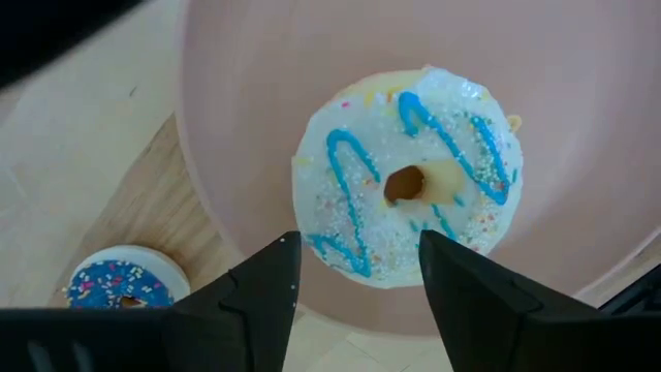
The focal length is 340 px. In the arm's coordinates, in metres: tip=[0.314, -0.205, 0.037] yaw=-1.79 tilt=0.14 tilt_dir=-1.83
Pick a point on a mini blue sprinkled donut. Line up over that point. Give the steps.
Mini blue sprinkled donut: pixel (111, 279)
Where the gripper would land: (359, 238)
Offset right in the picture: about -0.100 m
Offset up in the picture: about -0.028 m
Picture right, in the arm's axes = (cos(yaw), sin(yaw)) = (cos(-1.79), sin(-1.79)) = (-0.217, -0.976)
Picture up, in the arm's axes = (-sin(yaw), cos(yaw)) = (0.976, -0.217)
Move = offset right * picture right + offset up * picture up = -0.100 * (-0.217, -0.976) + (-0.028) * (0.976, -0.217) = (-0.006, 0.104) m
Goal = tip + move = (0.314, -0.205) + (-0.006, 0.104) = (0.308, -0.101) m
Length of the move = sqrt((-0.006)^2 + 0.104^2) = 0.104 m
Lined up before the move (within 0.02 m)? 0.104 >= 0.02, so no
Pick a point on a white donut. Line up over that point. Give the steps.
White donut: pixel (416, 122)
Where the gripper would land: (359, 238)
Offset right in the picture: about 0.016 m
Offset up in the picture: about 0.039 m
Picture right, in the arm's axes = (cos(yaw), sin(yaw)) = (cos(-1.79), sin(-1.79)) = (-0.217, -0.976)
Picture up, in the arm's axes = (-sin(yaw), cos(yaw)) = (0.976, -0.217)
Move = offset right * picture right + offset up * picture up = 0.016 * (-0.217, -0.976) + 0.039 * (0.976, -0.217) = (0.035, -0.024) m
Goal = tip + move = (0.314, -0.205) + (0.035, -0.024) = (0.349, -0.229) m
Length of the move = sqrt(0.035^2 + (-0.024)^2) = 0.042 m
Lined up before the move (within 0.02 m)? 0.042 >= 0.02, so no
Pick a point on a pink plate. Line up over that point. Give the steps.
Pink plate: pixel (563, 55)
Where the gripper would land: (359, 238)
Offset right in the picture: about 0.084 m
Offset up in the picture: about 0.060 m
Picture right, in the arm's axes = (cos(yaw), sin(yaw)) = (cos(-1.79), sin(-1.79)) = (-0.217, -0.976)
Picture up, in the arm's axes = (-sin(yaw), cos(yaw)) = (0.976, -0.217)
Move = offset right * picture right + offset up * picture up = 0.084 * (-0.217, -0.976) + 0.060 * (0.976, -0.217) = (0.040, -0.095) m
Goal = tip + move = (0.314, -0.205) + (0.040, -0.095) = (0.354, -0.300) m
Length of the move = sqrt(0.040^2 + (-0.095)^2) = 0.103 m
Lined up before the move (within 0.02 m)? 0.103 >= 0.02, so no
